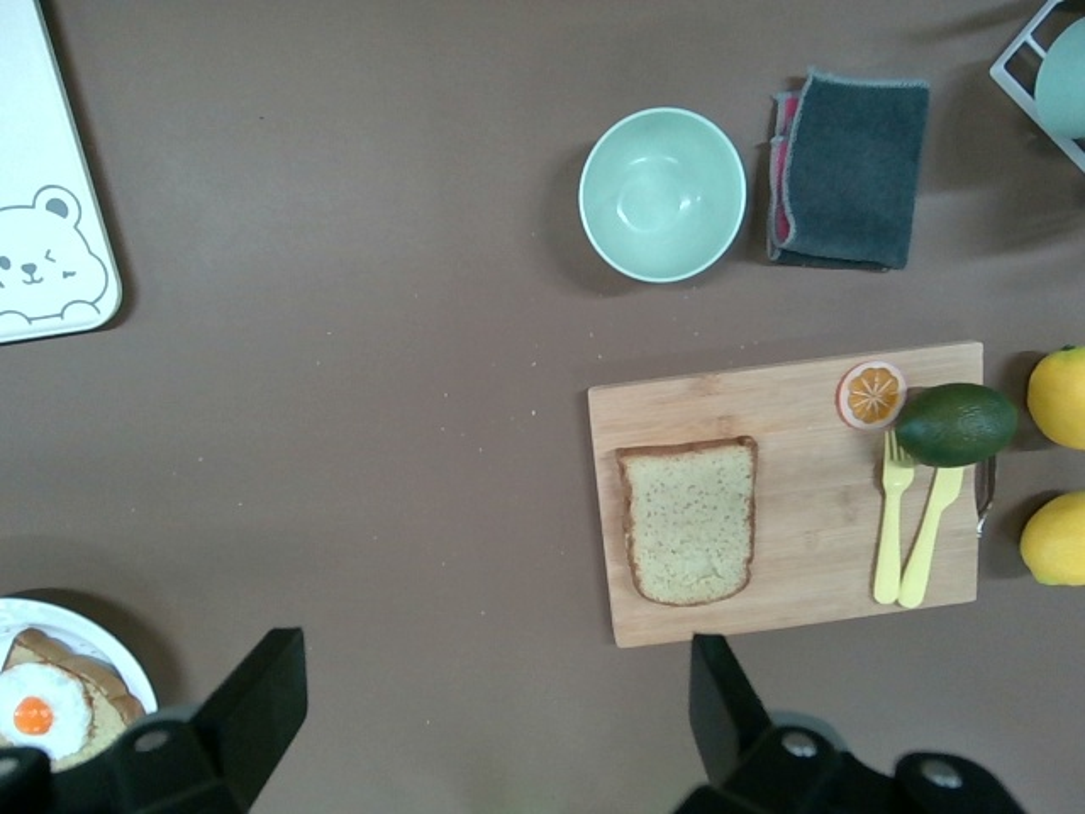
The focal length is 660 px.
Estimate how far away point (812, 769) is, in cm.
9.8
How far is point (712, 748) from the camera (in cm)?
12.8
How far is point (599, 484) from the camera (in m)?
0.554
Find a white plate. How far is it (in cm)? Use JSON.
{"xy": [89, 640], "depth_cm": 55.4}
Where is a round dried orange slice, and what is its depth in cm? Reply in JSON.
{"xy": [872, 390], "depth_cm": 53.5}
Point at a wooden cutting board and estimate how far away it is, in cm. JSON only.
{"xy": [819, 492], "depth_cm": 55.9}
